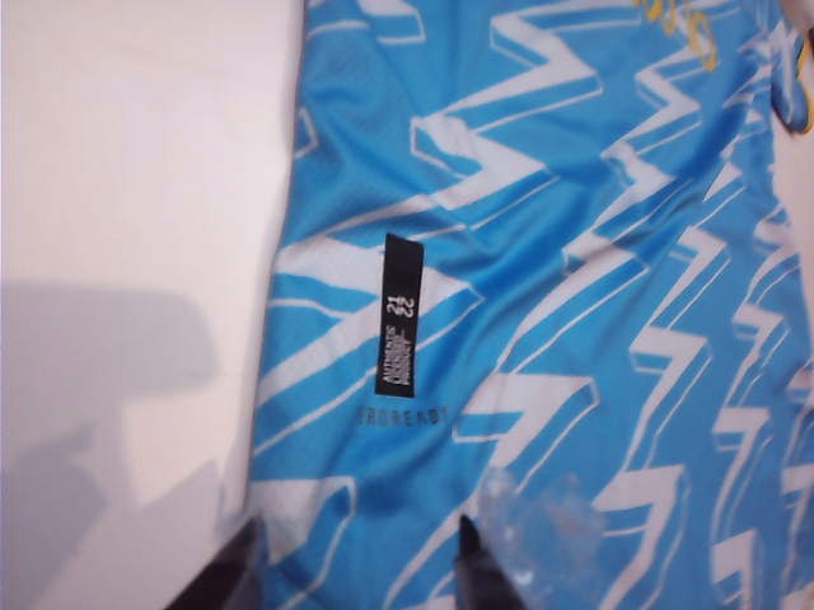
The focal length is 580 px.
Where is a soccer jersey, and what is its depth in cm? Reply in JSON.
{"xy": [536, 282], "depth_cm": 24.5}
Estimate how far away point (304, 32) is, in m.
0.19
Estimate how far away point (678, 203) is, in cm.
35.7
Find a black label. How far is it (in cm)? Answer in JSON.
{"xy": [402, 254], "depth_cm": 19.9}
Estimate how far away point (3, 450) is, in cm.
12.1
